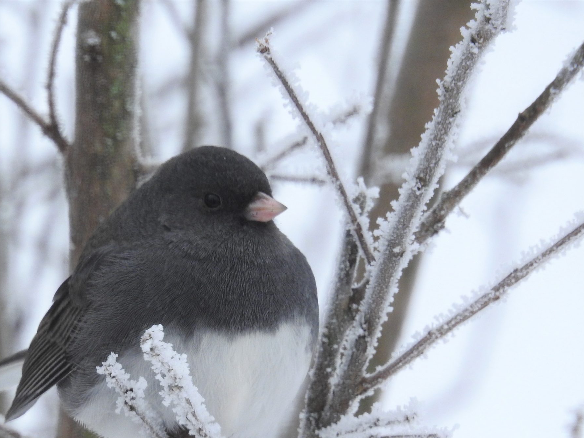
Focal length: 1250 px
**Question:** At what distance from the camera does pixel (261, 269) appear, in mm?
**Answer:** I'd say 334 mm.

**Question:** what is distance of the dark-eyed junco at pixel (184, 290) to the camera
Answer in mm.
**Answer:** It's roughly 325 mm from the lens.

**Question:** Tell me how far into the scene pixel (124, 41) sits, measured from the camera. Answer in mm.
**Answer:** 328 mm or so.

**Question:** Need depth of pixel (275, 248) from the camera. Answer in mm.
**Answer:** I'd say 341 mm.

**Question:** Tell me how far into the scene pixel (79, 339) sits, measured from the camera. Answer in mm.
**Answer:** It's about 348 mm away.

